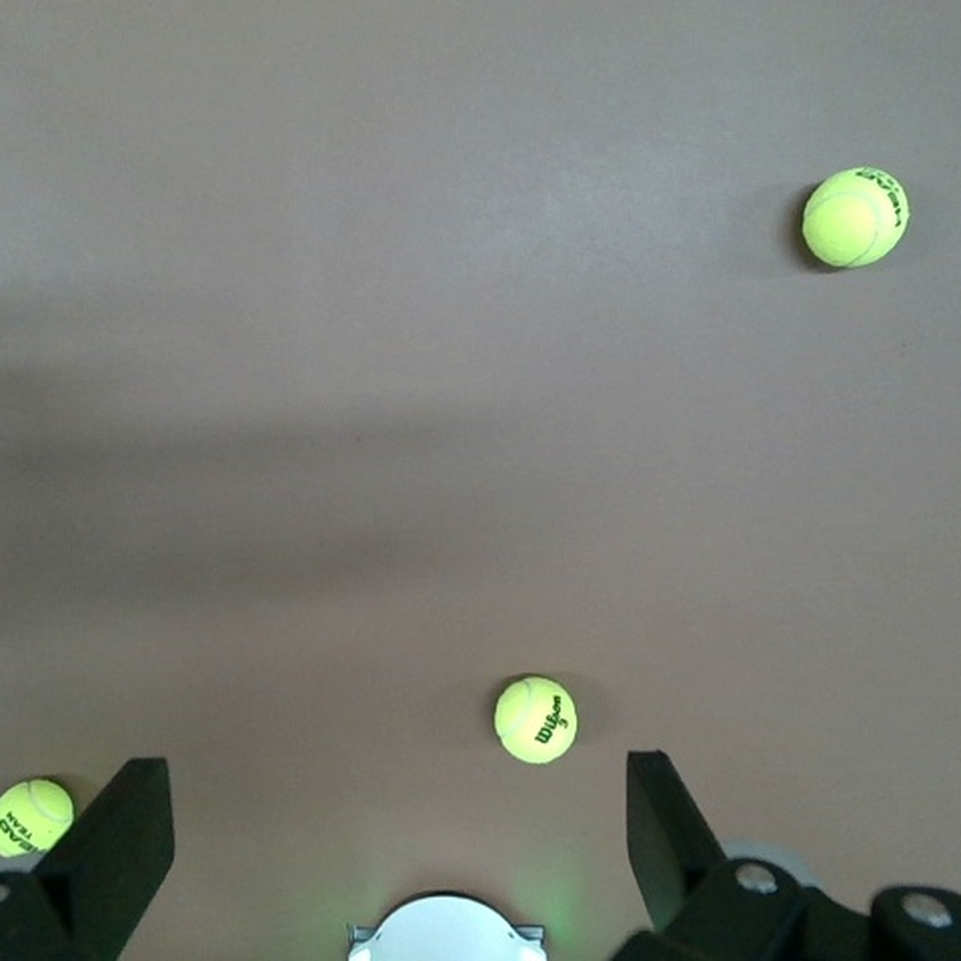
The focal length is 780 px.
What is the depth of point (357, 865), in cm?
72.5
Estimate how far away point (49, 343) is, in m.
0.623
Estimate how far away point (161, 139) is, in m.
0.583
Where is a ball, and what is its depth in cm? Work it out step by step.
Pixel: (857, 211)
Edges: (855, 169), (855, 265)
Apparent size = 265 - 169 = 96 px
True size ≈ 6.4 cm
Distance from the camera = focal length · true size / apparent size = 780 · 6.4 / 96 = 52.0 cm
